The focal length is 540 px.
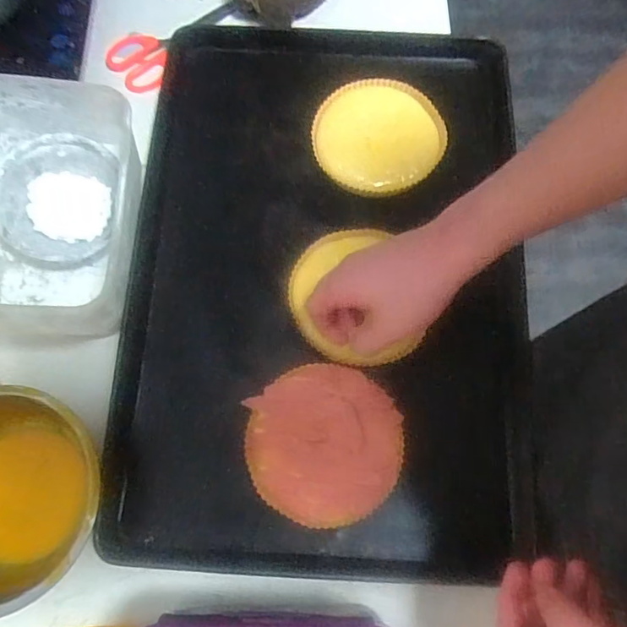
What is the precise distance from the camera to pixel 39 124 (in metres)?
0.563

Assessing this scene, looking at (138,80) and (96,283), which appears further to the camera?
(138,80)

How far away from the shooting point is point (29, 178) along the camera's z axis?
584mm

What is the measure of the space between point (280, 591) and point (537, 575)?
0.225 metres

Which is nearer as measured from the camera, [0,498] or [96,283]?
[0,498]

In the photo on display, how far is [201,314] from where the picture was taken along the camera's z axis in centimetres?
57.8

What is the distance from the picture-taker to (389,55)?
0.661 meters

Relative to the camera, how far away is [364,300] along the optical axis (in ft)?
1.495

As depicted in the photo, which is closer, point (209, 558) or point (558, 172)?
point (558, 172)

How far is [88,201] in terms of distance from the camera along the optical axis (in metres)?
0.584

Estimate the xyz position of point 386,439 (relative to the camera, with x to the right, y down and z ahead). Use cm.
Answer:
(6.9, 12.0, 51.0)

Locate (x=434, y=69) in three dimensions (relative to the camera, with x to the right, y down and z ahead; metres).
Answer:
(0.152, -0.305, 0.673)

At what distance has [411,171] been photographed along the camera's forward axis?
60.6cm

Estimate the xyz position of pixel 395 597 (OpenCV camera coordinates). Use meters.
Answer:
(0.073, 0.253, 0.479)

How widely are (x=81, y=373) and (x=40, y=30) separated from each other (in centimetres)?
38.2

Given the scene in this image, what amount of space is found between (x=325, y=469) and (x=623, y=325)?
0.278 metres

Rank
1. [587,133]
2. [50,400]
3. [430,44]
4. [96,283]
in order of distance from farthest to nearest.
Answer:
[430,44], [96,283], [50,400], [587,133]

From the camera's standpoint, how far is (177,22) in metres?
0.720

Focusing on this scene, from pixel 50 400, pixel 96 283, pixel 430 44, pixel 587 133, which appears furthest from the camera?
pixel 430 44

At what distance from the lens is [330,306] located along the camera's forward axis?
472 millimetres

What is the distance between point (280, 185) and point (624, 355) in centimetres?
37.4

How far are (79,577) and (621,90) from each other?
23.28 inches

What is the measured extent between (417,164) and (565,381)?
0.294m
